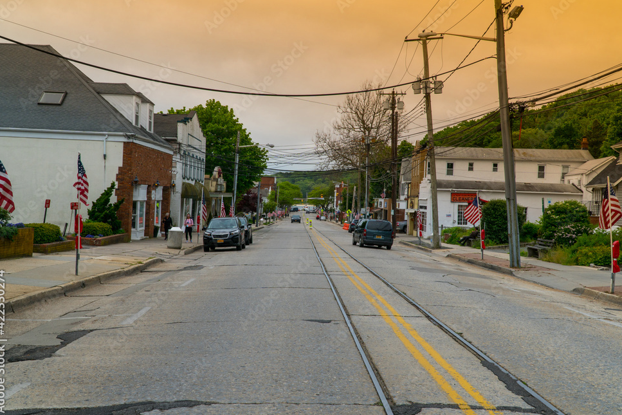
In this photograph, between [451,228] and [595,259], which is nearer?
[595,259]

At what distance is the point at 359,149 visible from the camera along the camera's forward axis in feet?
186

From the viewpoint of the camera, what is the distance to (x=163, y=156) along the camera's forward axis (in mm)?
33066

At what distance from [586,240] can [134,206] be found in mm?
22814

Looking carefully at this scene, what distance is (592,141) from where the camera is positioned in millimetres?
65816

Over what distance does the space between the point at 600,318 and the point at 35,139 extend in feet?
85.6

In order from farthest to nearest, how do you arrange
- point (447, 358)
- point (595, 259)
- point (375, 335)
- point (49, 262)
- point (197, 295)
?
point (595, 259), point (49, 262), point (197, 295), point (375, 335), point (447, 358)

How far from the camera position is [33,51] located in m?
29.8

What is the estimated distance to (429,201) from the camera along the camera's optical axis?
4689 cm

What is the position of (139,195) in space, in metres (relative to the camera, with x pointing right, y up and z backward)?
(-9.65, 0.69, -29.28)

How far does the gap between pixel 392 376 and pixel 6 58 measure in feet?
104

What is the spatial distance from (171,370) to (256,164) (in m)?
58.0

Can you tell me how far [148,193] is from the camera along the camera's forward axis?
104 feet

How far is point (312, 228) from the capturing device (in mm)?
71813

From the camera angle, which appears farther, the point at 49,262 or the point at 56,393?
the point at 49,262

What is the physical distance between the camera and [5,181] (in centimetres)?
1395

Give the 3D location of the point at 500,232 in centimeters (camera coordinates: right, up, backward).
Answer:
(1252, -166, -3468)

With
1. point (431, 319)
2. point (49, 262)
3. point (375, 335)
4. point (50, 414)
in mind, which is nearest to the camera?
point (50, 414)

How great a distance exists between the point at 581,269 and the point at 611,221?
5552 mm

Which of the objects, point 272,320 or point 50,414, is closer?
point 50,414

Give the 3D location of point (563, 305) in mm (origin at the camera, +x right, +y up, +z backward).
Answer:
(5624, -2195, -11692)

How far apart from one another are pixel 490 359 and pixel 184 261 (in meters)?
15.9

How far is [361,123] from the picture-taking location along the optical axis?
55893 mm
